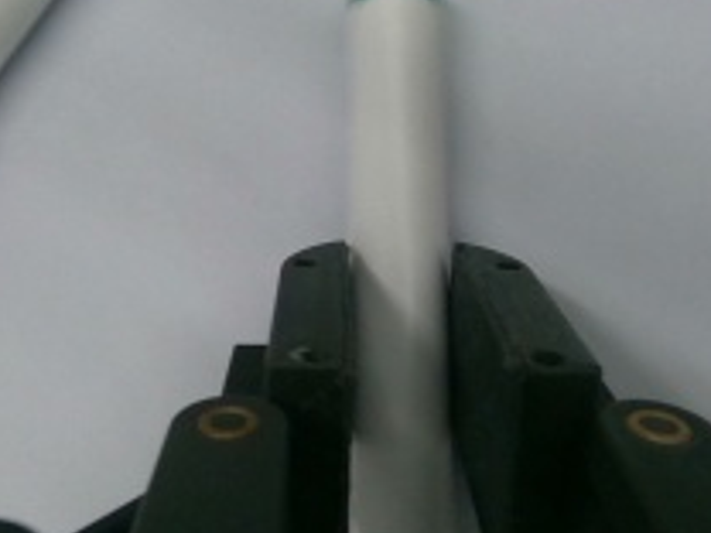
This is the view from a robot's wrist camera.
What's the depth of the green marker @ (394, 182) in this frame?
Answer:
Approximately 9.4 centimeters
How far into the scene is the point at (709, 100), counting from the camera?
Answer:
Approximately 12.2 centimeters
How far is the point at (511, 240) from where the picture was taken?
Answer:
Approximately 11.8 centimeters
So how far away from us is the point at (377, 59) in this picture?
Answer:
Approximately 10.1 centimeters
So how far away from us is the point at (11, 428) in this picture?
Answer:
Approximately 11.4 centimeters
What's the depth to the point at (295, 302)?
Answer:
Approximately 8.2 centimeters
